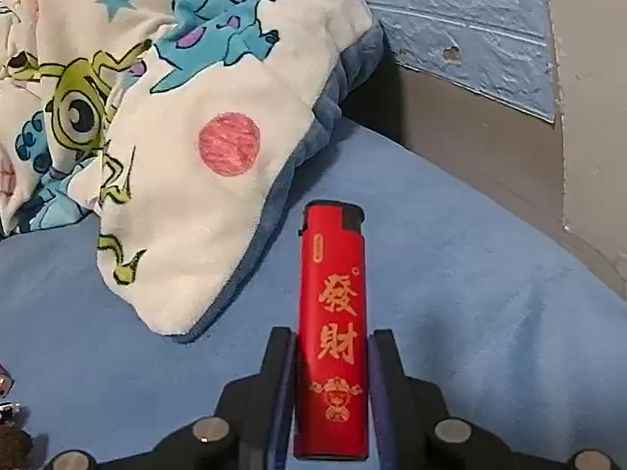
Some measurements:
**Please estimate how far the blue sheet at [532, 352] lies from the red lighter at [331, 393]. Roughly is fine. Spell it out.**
Fifteen centimetres

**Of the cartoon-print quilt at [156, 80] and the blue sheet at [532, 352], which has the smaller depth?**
The blue sheet

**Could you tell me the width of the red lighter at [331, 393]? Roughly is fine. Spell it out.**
Two centimetres

